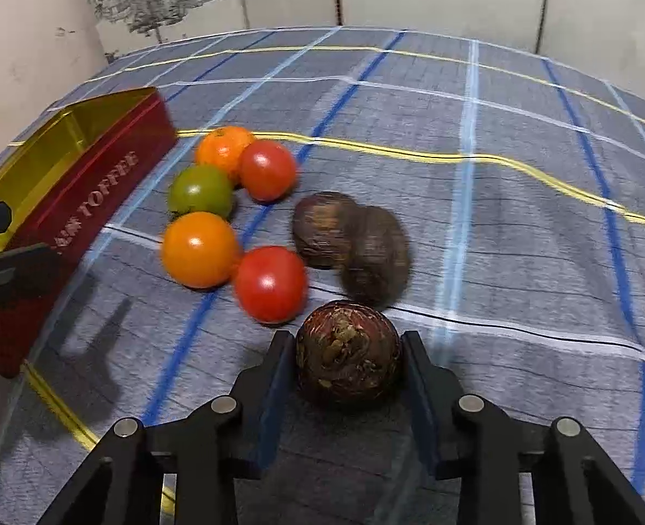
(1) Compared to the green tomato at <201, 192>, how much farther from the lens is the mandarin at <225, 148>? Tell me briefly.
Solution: Around 2.4 cm, I think.
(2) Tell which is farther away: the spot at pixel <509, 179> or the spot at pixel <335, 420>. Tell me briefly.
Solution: That's the spot at pixel <509, 179>.
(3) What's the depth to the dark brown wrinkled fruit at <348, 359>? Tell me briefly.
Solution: I'd estimate 10.2 cm.
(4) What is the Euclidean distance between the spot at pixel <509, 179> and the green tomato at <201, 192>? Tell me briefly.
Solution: About 17.6 cm apart.
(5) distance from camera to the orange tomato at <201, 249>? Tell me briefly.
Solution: It's 13.6 cm away.
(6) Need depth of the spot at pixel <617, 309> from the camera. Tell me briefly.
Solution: Depth: 11.7 cm.
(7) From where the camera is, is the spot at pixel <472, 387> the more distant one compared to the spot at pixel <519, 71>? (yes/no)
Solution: no
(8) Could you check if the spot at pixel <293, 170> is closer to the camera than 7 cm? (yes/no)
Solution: no
